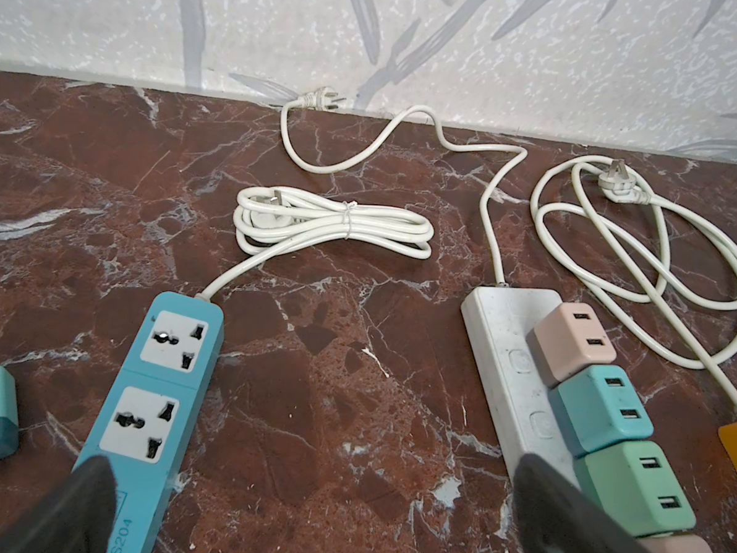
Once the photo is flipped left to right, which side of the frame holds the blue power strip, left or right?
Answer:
right
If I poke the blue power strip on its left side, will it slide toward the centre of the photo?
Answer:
yes
